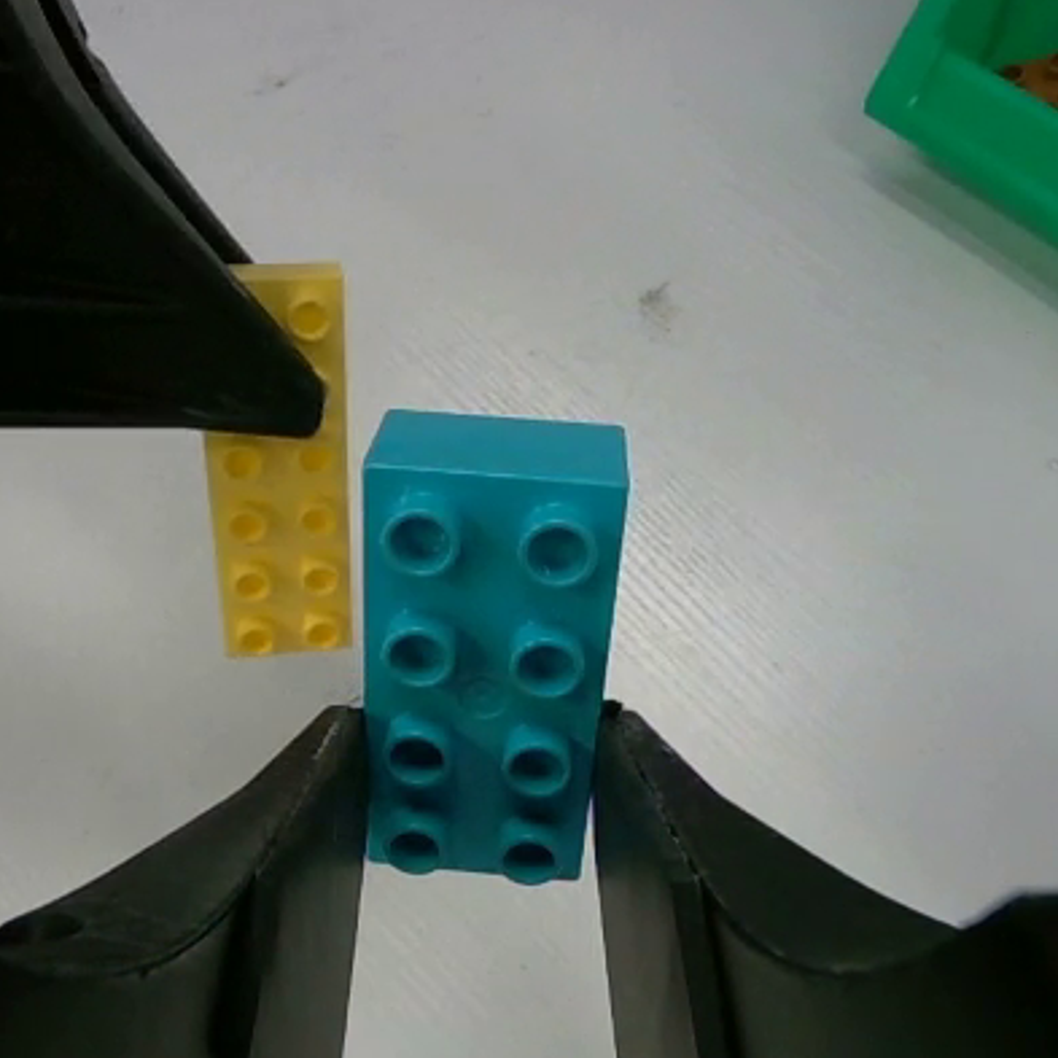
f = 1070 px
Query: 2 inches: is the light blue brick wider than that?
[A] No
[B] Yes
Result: A
